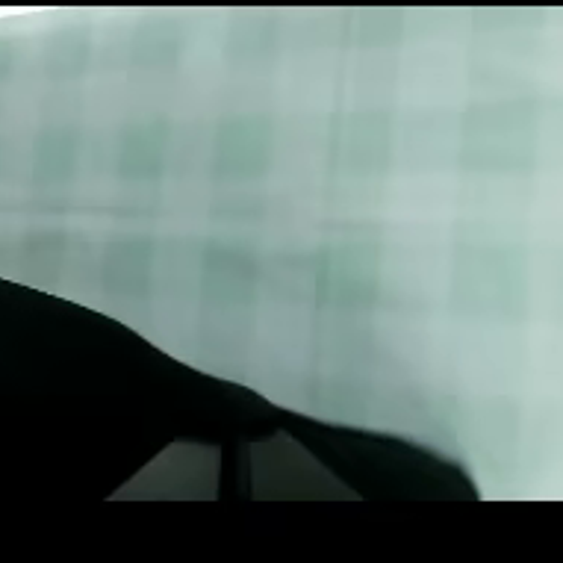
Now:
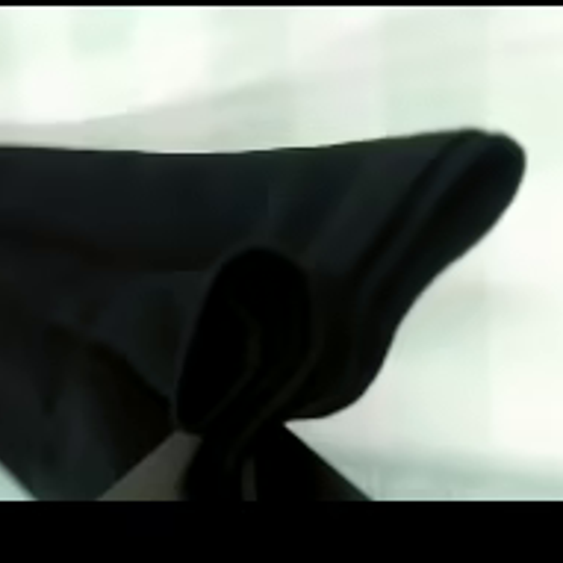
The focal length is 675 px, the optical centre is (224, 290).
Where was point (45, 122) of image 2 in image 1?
[172, 223]
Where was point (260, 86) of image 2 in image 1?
[356, 224]
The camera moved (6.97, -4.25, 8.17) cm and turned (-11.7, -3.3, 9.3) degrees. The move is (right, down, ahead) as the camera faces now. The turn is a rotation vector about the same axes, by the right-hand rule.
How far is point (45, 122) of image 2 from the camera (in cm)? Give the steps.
In image 1: (172, 223)
Lens distortion: small
With the camera's turn undone = (172, 223) rotated by (11.7, 3.3, -9.3) degrees = (188, 87)
Disparity in x = 188 - 45 = 143 px
Pixels from centre = 188 - 224 = -36 px
Depth = (focal length * move right - pixels from centre * move ahead) / disparity = (675 * 6.97 - (-36) * 8.17) / 143 = (4704.75 - (-294.12)) / 143 = 4998.87 / 143 = 35.0 cm
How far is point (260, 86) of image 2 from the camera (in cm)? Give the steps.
In image 1: (356, 224)
Lens distortion: small
With the camera's turn undone = (356, 224) rotated by (11.7, 3.3, -9.3) degrees = (379, 53)
Disparity in x = 379 - 260 = 119 px
Pixels from centre = 379 - 224 = 155 px
Depth = (focal length * move right - pixels from centre * move ahead) / disparity = (675 * 6.97 - 155 * 8.17) / 119 = (4704.75 - 1266.35) / 119 = 3438.4 / 119 = 28.9 cm
